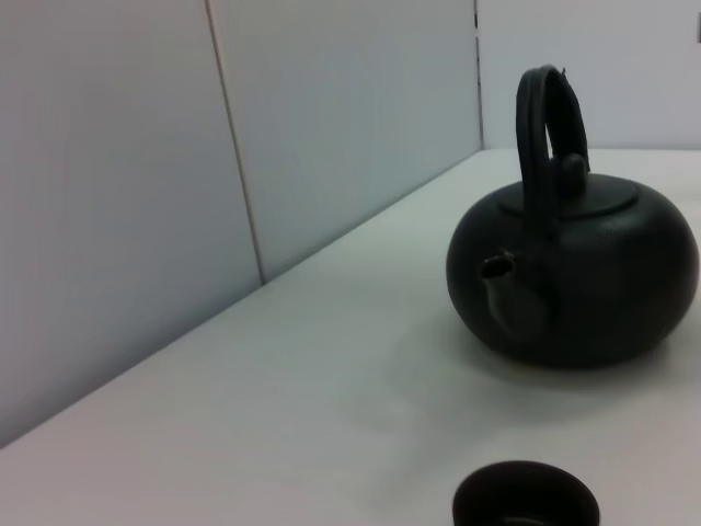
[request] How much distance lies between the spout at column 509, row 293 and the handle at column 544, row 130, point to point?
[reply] 3.4 inches
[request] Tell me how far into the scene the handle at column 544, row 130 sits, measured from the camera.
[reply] 12.8 inches
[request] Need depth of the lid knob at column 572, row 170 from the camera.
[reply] 13.9 inches
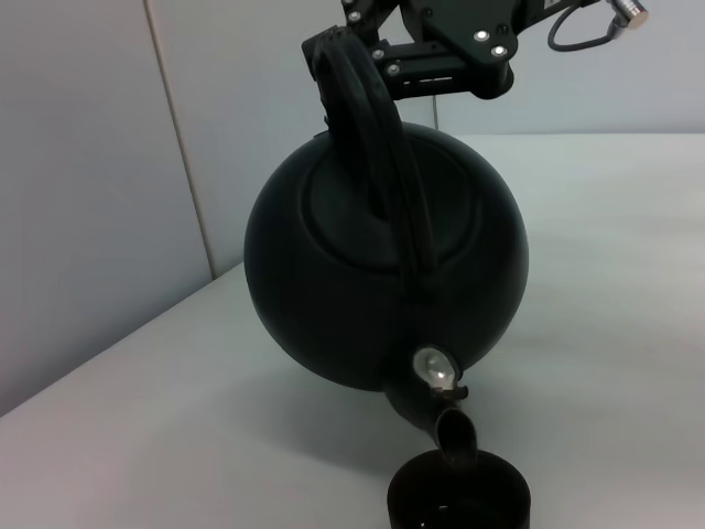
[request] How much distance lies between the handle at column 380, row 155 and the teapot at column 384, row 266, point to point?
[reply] 1.7 inches
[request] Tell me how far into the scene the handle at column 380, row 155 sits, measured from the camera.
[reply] 8.8 inches
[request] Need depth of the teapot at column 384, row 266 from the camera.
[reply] 9.7 inches
